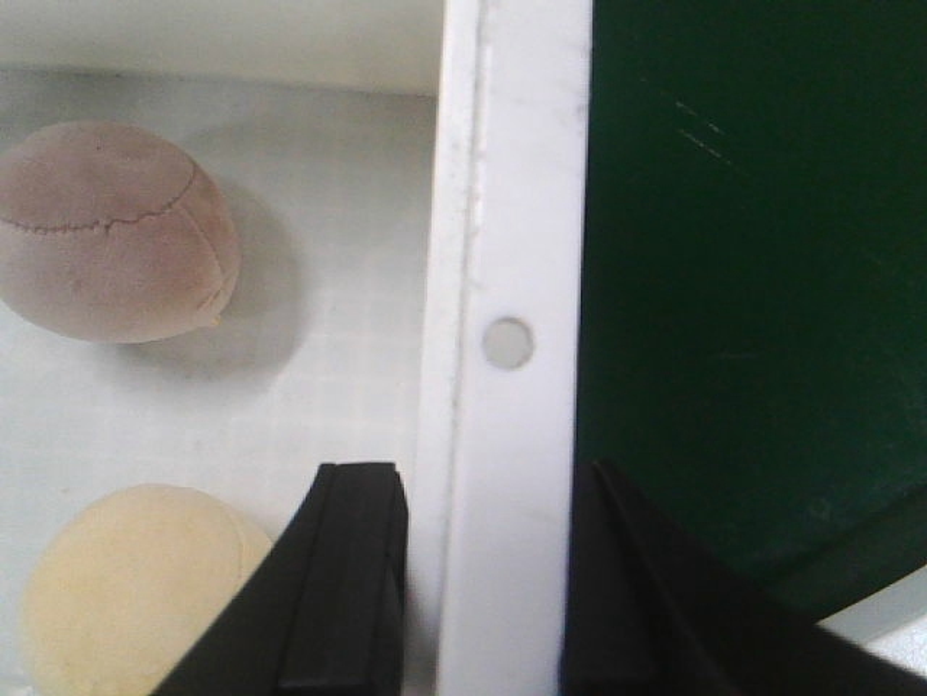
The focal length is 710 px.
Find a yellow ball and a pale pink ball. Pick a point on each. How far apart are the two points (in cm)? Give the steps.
Yellow ball: at (131, 593), depth ≈ 22.2 cm
Pale pink ball: at (107, 232), depth ≈ 22.8 cm
Gap in the image plane ≈ 11.2 cm
Depth gap = 22.8 − 22.2 = 0.6 cm
Total distance = √(gap in the image plane² + depth gap²) = √(11.2² + 0.6²) = 11.2 cm
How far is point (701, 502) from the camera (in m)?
0.315
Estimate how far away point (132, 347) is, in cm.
29.9
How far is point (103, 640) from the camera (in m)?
0.218
